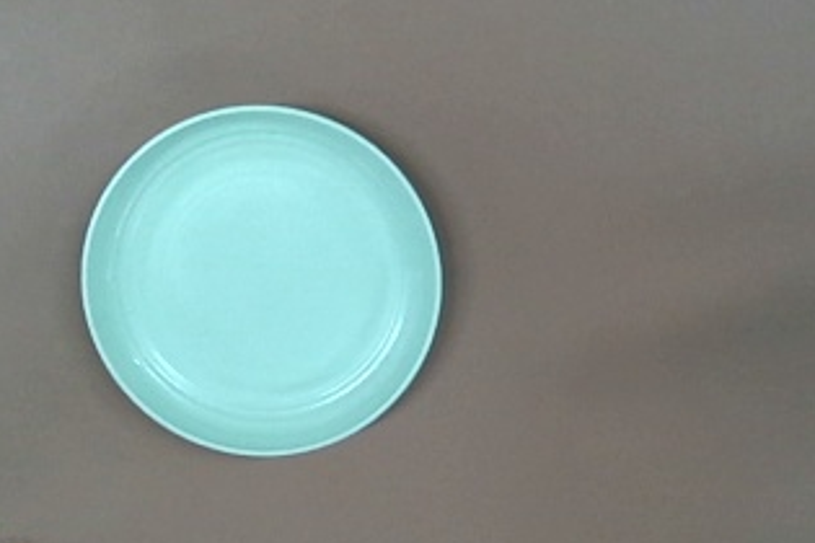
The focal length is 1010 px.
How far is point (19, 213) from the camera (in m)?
0.568
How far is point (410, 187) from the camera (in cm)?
54.5
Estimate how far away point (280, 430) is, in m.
0.586
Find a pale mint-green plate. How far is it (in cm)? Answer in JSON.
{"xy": [262, 265], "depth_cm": 57.0}
